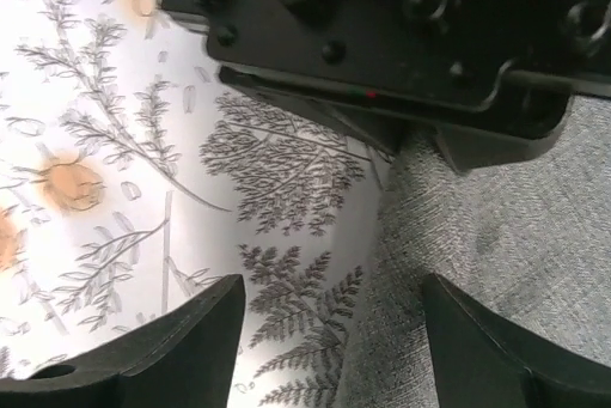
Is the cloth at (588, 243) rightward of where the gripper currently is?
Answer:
yes
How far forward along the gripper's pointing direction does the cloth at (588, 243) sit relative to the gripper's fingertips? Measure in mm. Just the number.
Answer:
32
